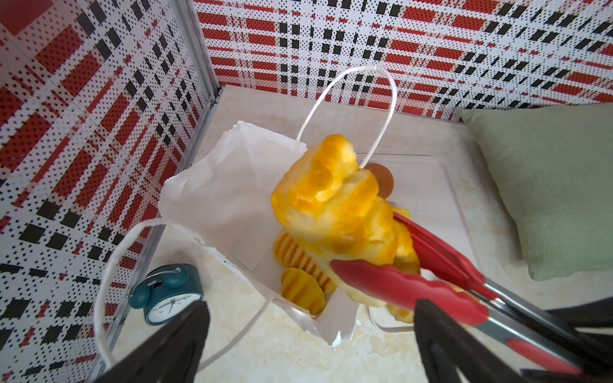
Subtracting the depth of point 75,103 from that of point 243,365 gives six centimetres.
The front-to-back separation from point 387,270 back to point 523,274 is thirty-six centimetres.
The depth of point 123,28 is thirty-six centimetres.
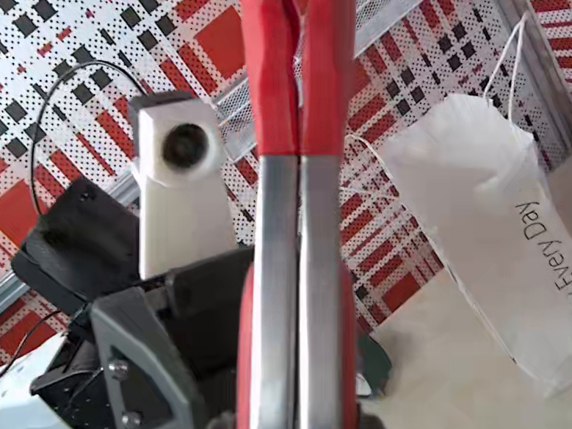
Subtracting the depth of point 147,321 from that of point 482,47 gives sixty centimetres.
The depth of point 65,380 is thirty-four centimetres.
